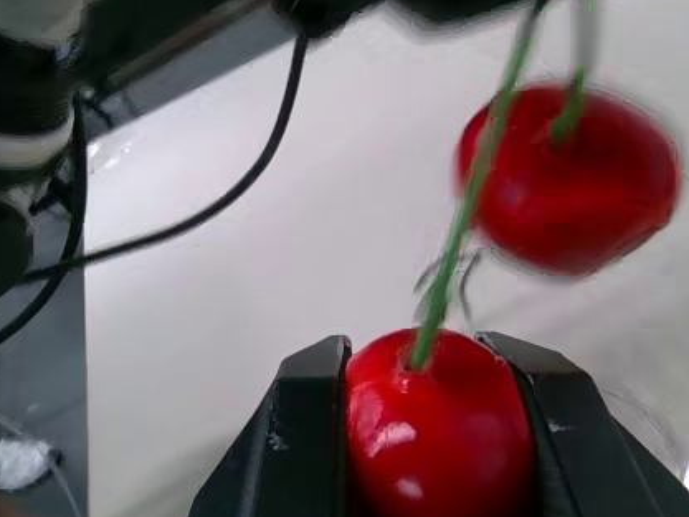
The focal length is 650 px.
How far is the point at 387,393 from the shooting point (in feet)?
0.238

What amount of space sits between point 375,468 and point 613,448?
2.5 cm

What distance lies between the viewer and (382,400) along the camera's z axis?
2.83 inches

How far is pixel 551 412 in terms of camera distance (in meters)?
0.069

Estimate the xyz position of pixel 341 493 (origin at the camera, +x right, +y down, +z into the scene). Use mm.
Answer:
(0, 22, 60)

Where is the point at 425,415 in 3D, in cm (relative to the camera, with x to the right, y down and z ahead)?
(0.9, 1.7, 6.9)

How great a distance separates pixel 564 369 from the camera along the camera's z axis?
0.077 meters

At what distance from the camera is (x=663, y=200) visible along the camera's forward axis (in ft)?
0.281

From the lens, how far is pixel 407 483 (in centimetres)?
6.6

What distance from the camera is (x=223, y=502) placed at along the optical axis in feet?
0.201

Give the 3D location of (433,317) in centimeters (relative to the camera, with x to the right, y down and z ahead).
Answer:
(1.1, 0.8, 8.1)

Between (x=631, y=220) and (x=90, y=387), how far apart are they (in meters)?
0.425

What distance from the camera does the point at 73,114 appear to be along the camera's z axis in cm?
25.6

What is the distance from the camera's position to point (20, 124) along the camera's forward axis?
0.234m

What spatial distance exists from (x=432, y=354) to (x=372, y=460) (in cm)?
1.5
